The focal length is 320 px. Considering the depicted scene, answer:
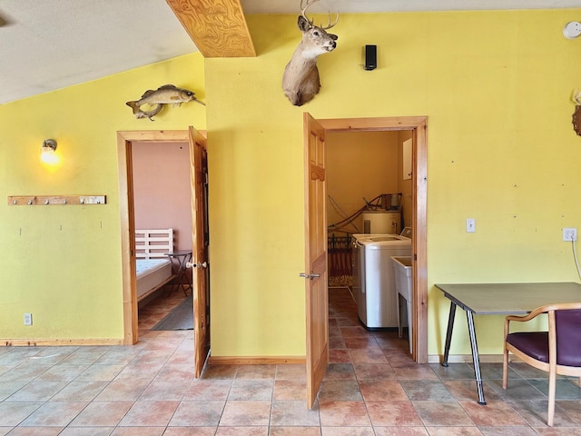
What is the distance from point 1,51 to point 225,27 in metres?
1.75

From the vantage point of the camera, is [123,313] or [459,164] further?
[123,313]

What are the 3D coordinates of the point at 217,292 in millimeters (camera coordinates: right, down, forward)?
(-649, 657, 2875)

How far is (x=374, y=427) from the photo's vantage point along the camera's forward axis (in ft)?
6.59

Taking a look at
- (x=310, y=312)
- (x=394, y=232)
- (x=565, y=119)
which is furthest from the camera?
(x=394, y=232)

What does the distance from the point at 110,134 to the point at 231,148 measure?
134 centimetres

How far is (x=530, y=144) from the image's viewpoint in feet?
8.96

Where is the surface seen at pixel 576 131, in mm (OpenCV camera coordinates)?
(2391, -726, 2711)

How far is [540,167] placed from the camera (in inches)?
108

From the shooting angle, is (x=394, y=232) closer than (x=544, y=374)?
No

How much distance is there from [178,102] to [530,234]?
3.37 meters

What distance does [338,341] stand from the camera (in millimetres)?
3314

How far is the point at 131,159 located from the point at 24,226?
124 cm

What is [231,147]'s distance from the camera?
9.20 ft

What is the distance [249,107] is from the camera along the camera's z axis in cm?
279

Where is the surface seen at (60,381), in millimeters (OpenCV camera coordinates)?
(-1849, 1310, 2602)

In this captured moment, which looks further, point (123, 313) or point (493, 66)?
point (123, 313)

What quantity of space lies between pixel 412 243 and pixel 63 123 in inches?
139

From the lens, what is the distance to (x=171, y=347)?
3221 millimetres

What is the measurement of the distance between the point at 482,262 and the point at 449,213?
52cm

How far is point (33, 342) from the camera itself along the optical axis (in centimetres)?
327

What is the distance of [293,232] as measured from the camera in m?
2.83

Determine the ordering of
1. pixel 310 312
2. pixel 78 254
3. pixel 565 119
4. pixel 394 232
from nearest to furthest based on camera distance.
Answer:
pixel 310 312 < pixel 565 119 < pixel 78 254 < pixel 394 232
